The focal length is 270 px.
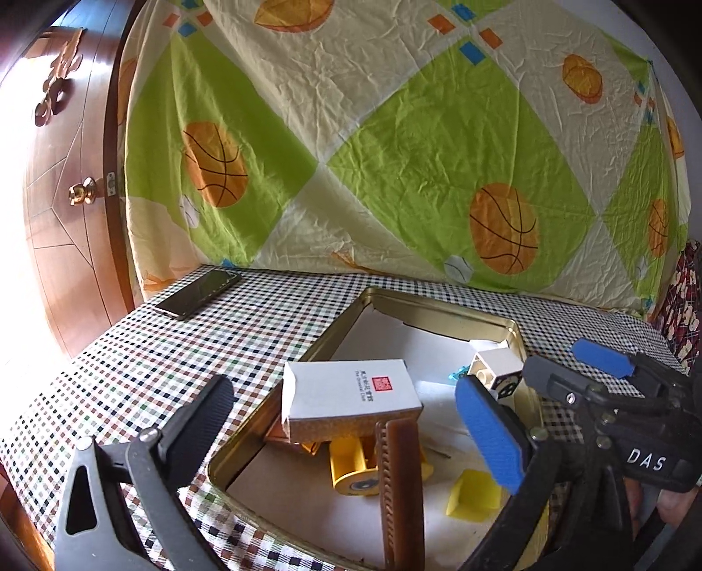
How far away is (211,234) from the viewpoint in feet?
1.451

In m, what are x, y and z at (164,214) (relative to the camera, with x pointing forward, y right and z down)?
(0.446, -0.370, -0.178)

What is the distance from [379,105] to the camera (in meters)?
0.321

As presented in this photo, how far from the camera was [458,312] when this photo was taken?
0.302 meters

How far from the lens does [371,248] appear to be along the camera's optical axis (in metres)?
0.456

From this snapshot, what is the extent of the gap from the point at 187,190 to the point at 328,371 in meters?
0.447

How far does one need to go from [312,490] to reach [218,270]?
425 mm

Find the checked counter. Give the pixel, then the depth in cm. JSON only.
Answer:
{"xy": [132, 374], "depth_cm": 22.0}

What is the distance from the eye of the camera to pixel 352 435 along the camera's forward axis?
14.3 cm

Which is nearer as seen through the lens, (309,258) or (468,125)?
(468,125)

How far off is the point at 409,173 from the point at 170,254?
50.2 cm

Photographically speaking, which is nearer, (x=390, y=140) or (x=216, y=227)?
(x=390, y=140)

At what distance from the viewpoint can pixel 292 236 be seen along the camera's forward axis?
1.459ft

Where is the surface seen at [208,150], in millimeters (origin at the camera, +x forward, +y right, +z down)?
(365, -231, -256)

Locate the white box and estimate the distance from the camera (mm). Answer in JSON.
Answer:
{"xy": [351, 395], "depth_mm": 143}

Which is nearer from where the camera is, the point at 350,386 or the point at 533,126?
the point at 350,386

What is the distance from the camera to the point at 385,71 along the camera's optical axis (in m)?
0.292

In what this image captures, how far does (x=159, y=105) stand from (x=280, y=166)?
30.6 cm

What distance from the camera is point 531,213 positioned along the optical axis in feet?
1.192
